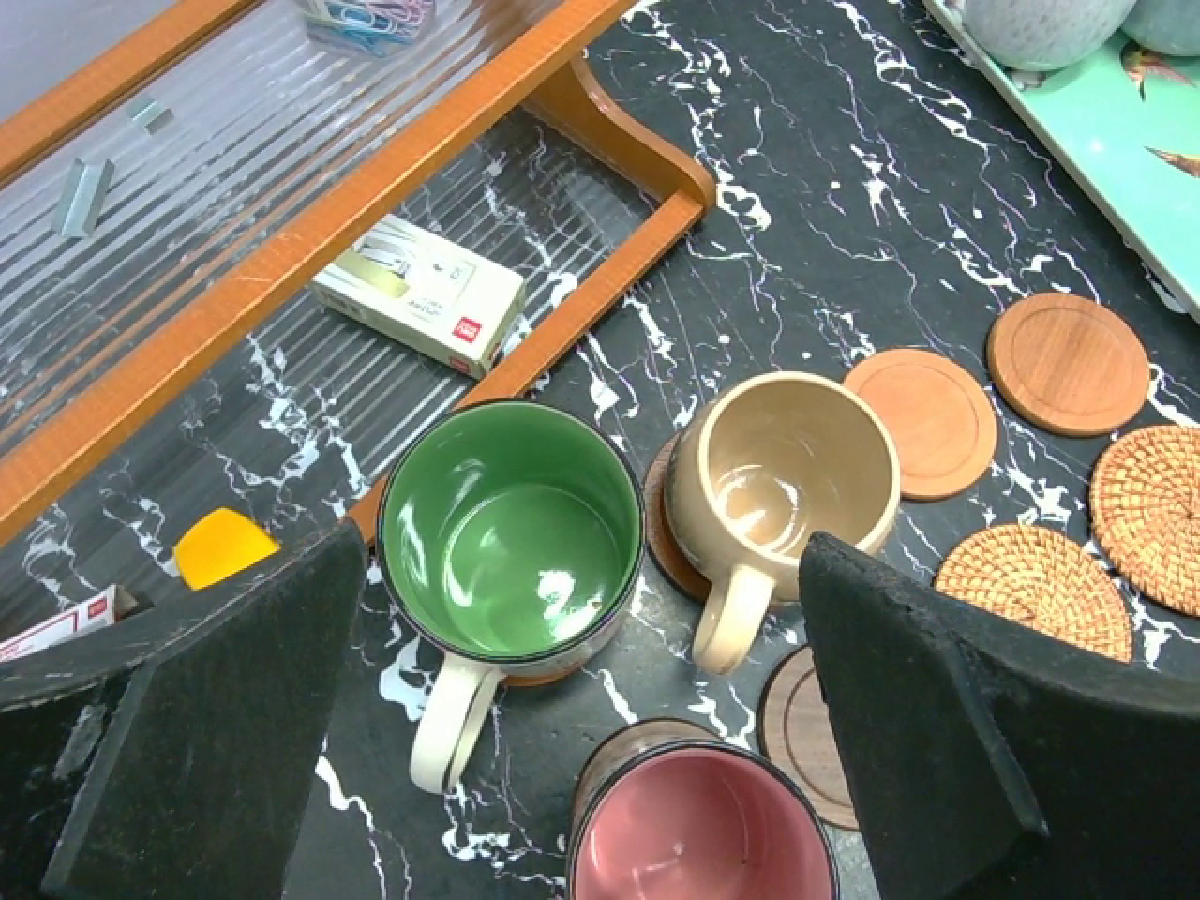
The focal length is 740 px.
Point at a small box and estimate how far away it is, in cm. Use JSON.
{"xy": [419, 289], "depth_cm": 39.8}
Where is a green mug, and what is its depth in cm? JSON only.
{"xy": [510, 510], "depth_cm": 37.3}
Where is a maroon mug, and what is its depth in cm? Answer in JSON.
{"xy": [685, 816], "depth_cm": 24.9}
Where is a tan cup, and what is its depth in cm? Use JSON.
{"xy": [784, 460], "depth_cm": 38.1}
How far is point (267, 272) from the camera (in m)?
0.27
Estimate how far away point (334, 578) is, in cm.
13.5
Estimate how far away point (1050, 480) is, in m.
0.40
